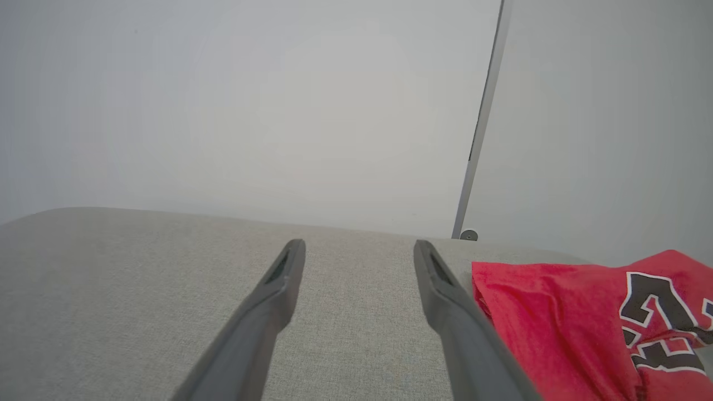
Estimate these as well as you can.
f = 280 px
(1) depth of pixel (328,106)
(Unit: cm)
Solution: 59.5
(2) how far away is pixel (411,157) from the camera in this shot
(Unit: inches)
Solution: 24.3
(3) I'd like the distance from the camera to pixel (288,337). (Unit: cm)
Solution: 25.6
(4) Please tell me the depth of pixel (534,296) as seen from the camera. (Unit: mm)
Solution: 265
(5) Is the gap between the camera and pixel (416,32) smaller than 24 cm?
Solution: no
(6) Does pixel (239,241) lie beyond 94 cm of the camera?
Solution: no
